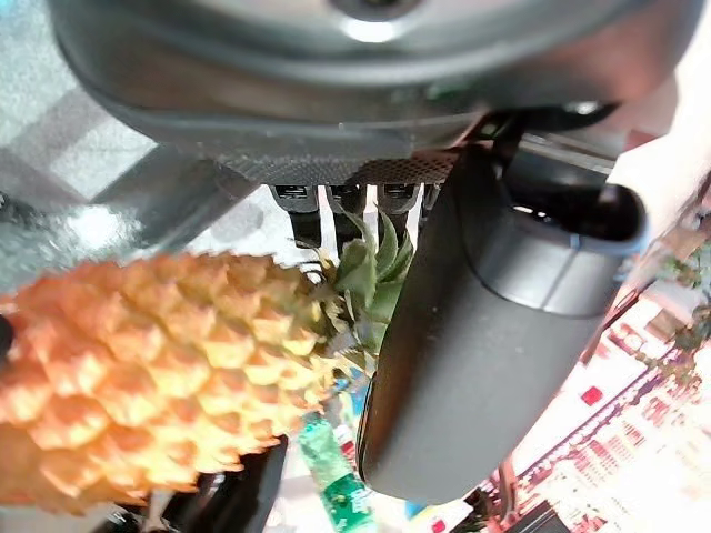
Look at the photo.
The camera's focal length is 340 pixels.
Find the distance between pixel (408, 348) and the camera.
Answer:
68 mm.
Now determine: pixel (178, 480) or pixel (429, 435), which is farther from the camera?
Answer:
Pixel (178, 480).
Which one's nearer, pixel (320, 163) or pixel (94, 473)?
Answer:
Pixel (320, 163).
Which lies at the greater depth: pixel (576, 21) or pixel (361, 173)?
Answer:
Pixel (361, 173).
Distance of pixel (408, 348) relative to pixel (576, 21)?
Answer:
55 mm.
